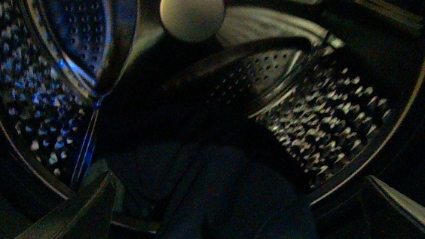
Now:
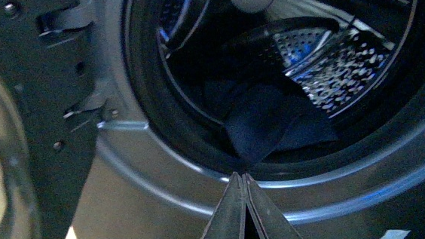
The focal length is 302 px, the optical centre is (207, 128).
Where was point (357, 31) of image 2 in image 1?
[333, 50]
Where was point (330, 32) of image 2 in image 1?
[300, 51]
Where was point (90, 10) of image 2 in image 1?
out of view
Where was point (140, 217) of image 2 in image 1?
out of view
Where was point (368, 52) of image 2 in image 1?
[351, 81]
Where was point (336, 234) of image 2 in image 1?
out of view
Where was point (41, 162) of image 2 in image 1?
out of view
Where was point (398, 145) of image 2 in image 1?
out of view
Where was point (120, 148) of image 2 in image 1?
out of view
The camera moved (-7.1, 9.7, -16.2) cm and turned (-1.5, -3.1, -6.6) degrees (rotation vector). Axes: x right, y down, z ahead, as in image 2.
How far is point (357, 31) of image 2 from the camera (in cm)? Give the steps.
In image 1: (333, 50)
Lens distortion: small
Corrected for the turn = (333, 50) rotated by (1.5, 3.1, 6.6) degrees = (362, 56)
Parallax in y = 56 - 31 = 25 px
Pixels from centre = 56 - 128 = -72 px
Depth = (focal length × move down - pixels from centre × move ahead) / parallax = (302 × 9.7 - (-72) × (-16.2)) / 25 = (2929.4 - 1166.4) / 25 = 1763 / 25 = 70.5 cm
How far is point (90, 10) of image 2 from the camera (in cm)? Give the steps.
In image 1: out of view, so can't triangulate
Depth ≈ 27.2 cm
